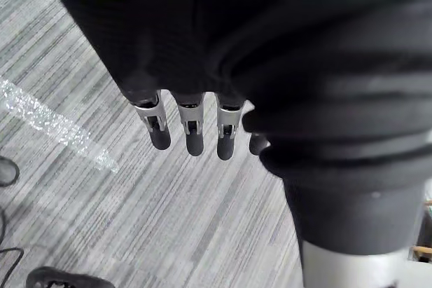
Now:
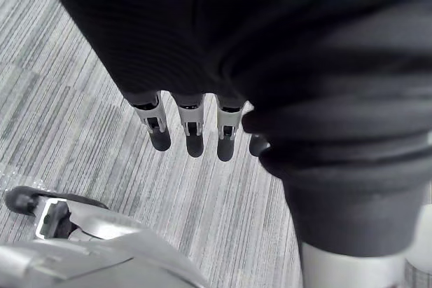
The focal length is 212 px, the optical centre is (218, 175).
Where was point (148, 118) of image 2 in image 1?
on the gripper
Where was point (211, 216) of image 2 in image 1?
[231, 221]
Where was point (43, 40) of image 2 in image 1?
hidden
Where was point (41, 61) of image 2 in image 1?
hidden
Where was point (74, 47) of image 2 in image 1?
hidden
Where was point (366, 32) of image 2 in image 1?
on the gripper
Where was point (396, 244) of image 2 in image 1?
on the gripper
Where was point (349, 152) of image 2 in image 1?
on the gripper
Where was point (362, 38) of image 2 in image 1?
on the gripper
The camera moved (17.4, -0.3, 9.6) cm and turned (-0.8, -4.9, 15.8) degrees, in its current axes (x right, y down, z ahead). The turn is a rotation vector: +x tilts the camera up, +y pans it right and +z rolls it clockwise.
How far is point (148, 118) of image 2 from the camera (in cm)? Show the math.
Same point in image 1: it moves with the camera, so can't triangulate
Estimated depth ~ 13.8 cm
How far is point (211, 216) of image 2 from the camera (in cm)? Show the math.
Same point in image 1: (231, 221)
Lens distortion: small
Corrected for the turn = (231, 221) rotated by (0.8, 4.9, -15.8) degrees = (261, 211)
Parallax in x = 261 - 211 = 50 px
Pixels from centre = 261 - 218 = 43 px
Depth = (focal length * move right - pixels from centre * move ahead) / parallax = (212 * 17.4 - 43 * 9.6) / 50 = (3688.8 - 412.8) / 50 = 3276 / 50 = 65.5 cm
